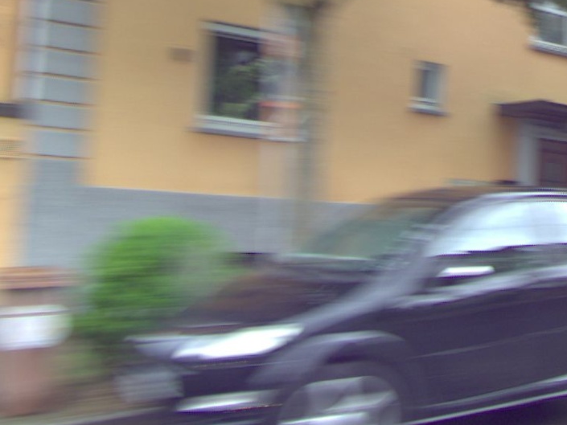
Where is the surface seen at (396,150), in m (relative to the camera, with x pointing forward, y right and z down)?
(11.27, 1.63, -0.85)

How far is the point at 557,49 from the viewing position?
40.7ft

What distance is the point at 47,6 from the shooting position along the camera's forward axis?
9.39m

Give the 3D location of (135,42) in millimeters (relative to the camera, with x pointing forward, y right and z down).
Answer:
(9832, -1726, -1967)

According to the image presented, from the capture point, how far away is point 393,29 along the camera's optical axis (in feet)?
36.6

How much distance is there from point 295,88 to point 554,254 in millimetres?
2813

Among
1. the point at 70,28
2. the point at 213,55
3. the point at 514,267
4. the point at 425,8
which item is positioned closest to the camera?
the point at 514,267

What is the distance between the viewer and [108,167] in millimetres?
9804

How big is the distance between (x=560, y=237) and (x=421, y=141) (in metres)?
5.92

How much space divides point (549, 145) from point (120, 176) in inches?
263

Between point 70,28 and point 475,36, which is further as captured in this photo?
point 475,36

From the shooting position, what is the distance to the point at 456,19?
11538mm

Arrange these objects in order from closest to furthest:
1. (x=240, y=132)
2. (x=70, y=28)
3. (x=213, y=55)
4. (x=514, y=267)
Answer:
(x=514, y=267), (x=70, y=28), (x=240, y=132), (x=213, y=55)

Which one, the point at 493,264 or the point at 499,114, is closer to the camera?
the point at 493,264

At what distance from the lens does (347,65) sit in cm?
1091

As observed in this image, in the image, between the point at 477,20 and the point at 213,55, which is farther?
the point at 213,55

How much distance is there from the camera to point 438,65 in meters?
11.5

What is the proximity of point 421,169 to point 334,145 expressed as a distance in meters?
1.45

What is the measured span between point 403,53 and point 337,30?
3.59ft

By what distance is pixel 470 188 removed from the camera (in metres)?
11.8

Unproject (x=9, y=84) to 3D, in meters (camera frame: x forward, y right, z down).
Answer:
(10.10, -3.20, -1.48)

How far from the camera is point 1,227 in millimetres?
9389

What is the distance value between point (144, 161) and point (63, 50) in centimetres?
151
